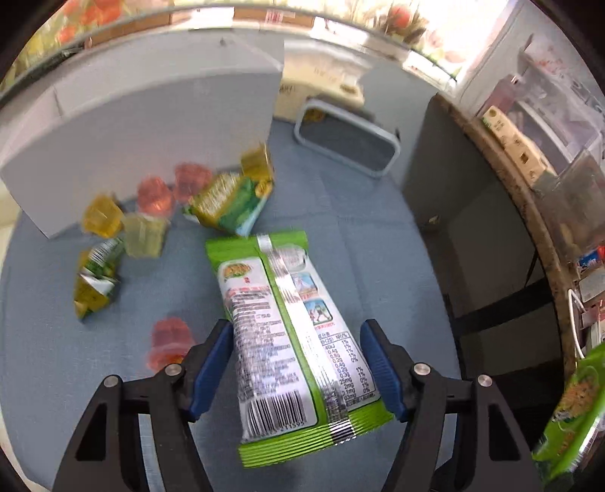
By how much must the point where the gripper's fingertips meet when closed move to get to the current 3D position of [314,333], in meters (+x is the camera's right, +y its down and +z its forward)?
(0.008, 0.001, -0.019)

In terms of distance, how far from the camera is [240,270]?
5.54 inches

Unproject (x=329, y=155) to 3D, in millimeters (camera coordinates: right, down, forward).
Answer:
(43, -145, 295)

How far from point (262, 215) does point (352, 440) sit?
22.5 cm

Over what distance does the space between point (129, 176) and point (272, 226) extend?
6.21 inches

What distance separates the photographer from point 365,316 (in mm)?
204

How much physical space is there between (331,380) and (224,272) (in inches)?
3.44

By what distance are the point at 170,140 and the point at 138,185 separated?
0.199 feet

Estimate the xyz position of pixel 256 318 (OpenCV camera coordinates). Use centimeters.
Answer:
(-2.1, 2.9, 11.5)

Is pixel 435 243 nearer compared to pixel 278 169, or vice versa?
pixel 278 169

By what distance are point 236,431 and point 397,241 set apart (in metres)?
0.25

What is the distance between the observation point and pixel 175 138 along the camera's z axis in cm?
17.3

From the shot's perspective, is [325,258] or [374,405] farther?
[325,258]

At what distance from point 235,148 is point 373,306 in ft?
0.71

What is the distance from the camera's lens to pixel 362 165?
0.29 meters

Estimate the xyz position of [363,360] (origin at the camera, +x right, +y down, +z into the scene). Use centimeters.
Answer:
(3.2, 4.9, 10.3)

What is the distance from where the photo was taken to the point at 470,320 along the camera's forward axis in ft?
2.16

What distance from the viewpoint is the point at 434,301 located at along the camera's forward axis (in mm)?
234

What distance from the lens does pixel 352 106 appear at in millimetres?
258

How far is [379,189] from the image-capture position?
28.9 centimetres

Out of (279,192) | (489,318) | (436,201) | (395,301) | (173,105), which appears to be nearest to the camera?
(173,105)

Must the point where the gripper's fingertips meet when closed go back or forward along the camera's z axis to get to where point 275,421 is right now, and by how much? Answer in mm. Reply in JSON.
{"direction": "back", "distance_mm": 51}

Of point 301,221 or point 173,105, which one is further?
point 301,221

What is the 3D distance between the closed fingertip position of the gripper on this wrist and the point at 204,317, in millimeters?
84

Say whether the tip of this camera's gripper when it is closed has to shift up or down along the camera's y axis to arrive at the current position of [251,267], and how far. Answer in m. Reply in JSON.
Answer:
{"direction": "up", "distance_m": 0.031}

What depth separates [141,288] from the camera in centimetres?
16.3

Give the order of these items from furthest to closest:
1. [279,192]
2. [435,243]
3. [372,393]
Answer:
[435,243], [279,192], [372,393]
